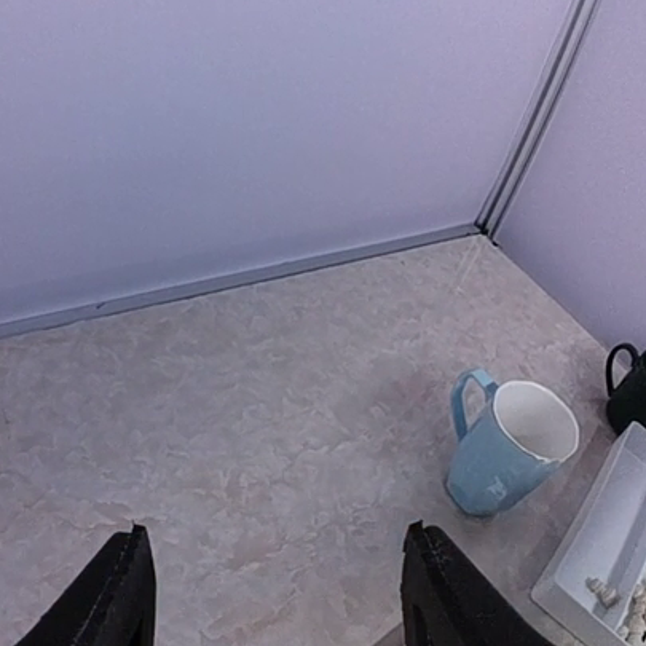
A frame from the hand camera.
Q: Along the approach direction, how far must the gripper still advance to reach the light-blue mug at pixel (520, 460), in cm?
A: 21.8 centimeters
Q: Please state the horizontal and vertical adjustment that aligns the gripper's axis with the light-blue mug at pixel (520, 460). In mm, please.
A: right: 189 millimeters / down: 204 millimeters
